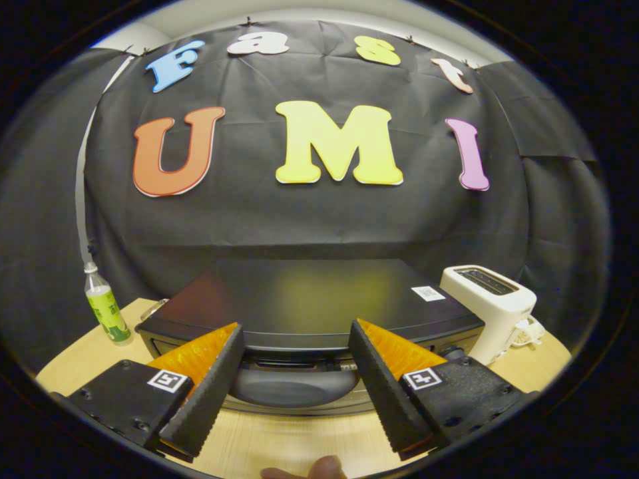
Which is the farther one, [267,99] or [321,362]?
[267,99]

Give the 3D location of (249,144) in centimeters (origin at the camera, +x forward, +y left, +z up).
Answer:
(49.9, 17.6, 28.8)

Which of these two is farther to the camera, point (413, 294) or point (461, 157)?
point (461, 157)

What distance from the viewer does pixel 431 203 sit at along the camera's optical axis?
55.6 centimetres

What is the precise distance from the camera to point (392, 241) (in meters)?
0.546

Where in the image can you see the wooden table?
(291, 439)

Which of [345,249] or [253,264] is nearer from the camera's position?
[253,264]

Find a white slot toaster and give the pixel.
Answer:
(490,299)

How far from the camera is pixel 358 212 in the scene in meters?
0.536

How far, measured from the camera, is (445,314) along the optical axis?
0.174m

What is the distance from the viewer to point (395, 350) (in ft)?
0.323

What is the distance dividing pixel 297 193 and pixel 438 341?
464 millimetres

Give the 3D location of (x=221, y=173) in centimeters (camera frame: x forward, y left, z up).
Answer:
(49.1, 24.5, 19.7)

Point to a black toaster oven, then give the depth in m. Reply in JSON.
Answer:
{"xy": [317, 296], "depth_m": 0.222}

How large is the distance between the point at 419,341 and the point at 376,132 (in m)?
0.602

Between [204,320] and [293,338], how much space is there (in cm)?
8.1

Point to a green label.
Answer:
(108, 311)

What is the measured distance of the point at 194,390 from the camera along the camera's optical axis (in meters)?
0.058

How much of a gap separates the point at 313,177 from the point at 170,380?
20.77 inches

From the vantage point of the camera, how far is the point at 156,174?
459mm

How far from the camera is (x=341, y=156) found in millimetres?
529
